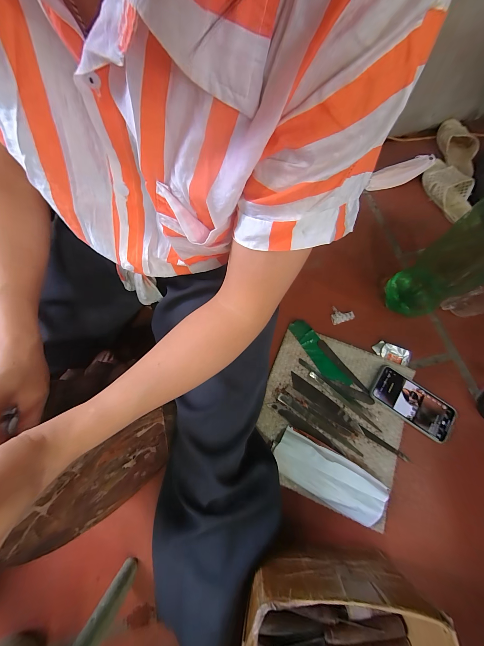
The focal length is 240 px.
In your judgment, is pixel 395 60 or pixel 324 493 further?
pixel 324 493

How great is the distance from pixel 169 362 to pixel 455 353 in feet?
1.93

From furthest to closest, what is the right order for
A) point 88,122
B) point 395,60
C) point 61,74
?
point 88,122, point 61,74, point 395,60

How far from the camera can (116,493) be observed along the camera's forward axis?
0.37 m

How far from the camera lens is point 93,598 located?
0.40m

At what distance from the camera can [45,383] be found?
0.27 metres

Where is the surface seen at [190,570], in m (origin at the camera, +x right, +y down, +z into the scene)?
(-0.072, 0.341, 0.334)

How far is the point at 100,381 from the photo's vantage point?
1.062ft

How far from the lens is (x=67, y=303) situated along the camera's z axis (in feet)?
1.18

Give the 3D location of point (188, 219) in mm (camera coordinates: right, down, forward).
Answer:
(-47, -91, 213)

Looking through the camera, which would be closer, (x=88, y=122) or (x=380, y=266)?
(x=88, y=122)

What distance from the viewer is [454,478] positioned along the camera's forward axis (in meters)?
0.44

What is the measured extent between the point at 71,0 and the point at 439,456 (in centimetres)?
71.5

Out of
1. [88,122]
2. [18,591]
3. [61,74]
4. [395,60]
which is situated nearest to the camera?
[395,60]

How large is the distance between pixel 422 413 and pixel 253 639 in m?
0.43

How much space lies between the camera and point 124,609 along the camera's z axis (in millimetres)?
388

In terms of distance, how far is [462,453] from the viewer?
0.45 metres

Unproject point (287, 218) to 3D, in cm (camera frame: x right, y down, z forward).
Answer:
(3.4, -7.8, 18.0)

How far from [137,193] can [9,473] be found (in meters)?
0.25

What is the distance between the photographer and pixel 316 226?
18.7 cm

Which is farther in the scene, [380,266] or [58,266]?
[380,266]

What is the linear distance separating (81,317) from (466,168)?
981 millimetres

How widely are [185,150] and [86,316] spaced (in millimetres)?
308
